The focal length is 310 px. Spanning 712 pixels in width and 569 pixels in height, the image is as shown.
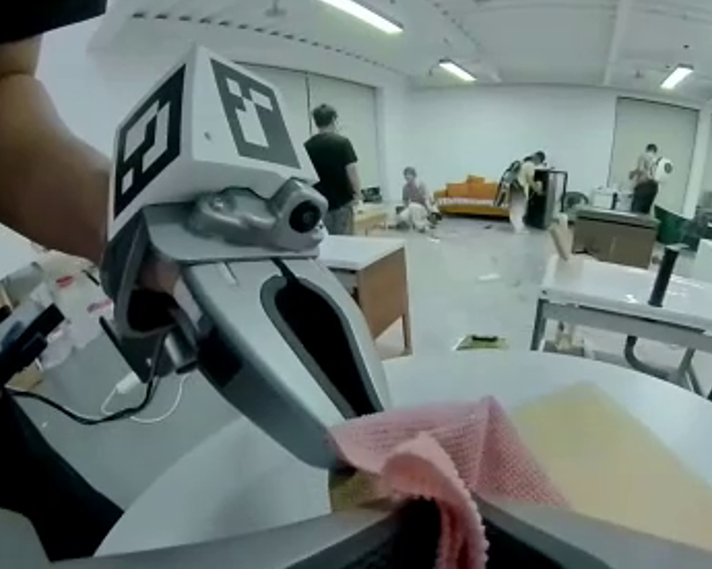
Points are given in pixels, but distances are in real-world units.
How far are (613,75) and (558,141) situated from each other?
1.471 m

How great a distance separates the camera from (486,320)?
228.4 centimetres

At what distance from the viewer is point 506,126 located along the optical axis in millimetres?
4985

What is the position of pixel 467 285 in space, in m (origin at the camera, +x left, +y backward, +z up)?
(-1.064, -2.882, 0.006)

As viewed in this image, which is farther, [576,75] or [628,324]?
[576,75]

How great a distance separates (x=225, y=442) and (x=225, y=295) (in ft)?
0.507

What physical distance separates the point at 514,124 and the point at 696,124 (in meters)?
3.362

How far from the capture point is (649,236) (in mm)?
2092

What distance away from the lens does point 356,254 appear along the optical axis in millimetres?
1368

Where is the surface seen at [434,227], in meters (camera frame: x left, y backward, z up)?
(-1.220, -4.904, 0.934)

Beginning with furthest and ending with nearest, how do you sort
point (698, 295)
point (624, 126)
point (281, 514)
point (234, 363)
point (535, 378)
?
1. point (624, 126)
2. point (698, 295)
3. point (535, 378)
4. point (281, 514)
5. point (234, 363)

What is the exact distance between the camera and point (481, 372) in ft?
0.828

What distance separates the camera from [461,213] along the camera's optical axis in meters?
5.357

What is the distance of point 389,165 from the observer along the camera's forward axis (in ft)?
19.107

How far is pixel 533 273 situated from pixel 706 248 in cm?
201.4

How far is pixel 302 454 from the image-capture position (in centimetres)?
12.0

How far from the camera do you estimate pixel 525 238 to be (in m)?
4.125

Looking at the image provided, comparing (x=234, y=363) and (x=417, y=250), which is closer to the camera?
(x=234, y=363)

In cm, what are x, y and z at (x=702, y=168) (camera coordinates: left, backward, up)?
(-574.1, -320.8, 242.9)

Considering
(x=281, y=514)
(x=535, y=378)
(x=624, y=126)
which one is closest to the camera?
(x=281, y=514)

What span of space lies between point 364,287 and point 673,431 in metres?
1.213

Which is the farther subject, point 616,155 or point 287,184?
point 616,155

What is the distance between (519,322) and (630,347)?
141.4 cm
